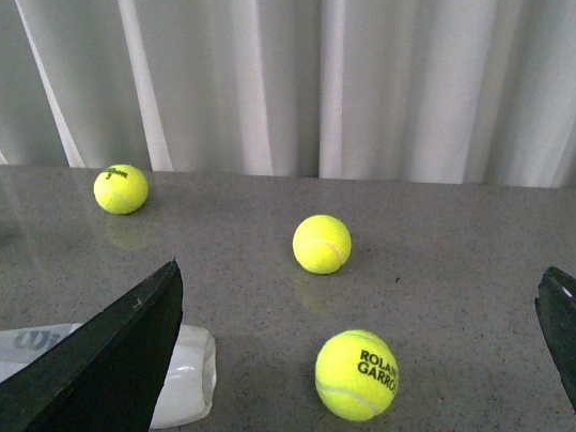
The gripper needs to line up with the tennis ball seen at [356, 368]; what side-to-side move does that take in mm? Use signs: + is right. 21
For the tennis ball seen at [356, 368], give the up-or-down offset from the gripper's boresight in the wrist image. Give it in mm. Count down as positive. 216
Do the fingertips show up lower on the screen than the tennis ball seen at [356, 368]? no
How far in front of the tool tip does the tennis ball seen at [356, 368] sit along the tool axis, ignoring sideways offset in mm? 132
